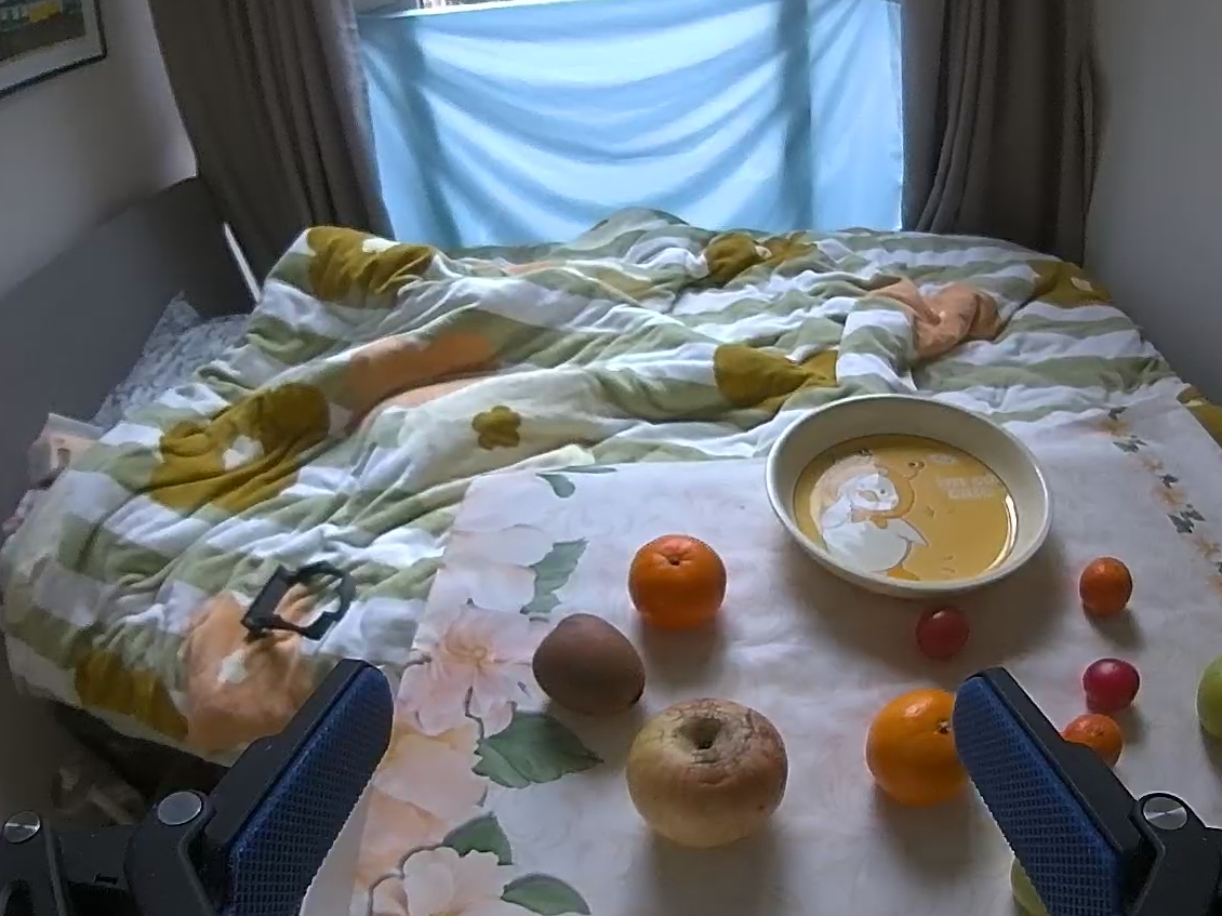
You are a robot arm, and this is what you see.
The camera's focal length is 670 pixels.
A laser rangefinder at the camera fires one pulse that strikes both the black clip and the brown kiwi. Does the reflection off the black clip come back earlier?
no
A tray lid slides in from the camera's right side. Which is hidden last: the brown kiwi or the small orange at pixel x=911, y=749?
the brown kiwi
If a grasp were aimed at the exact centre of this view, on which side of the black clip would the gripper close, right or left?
right
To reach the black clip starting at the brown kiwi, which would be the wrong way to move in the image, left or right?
right
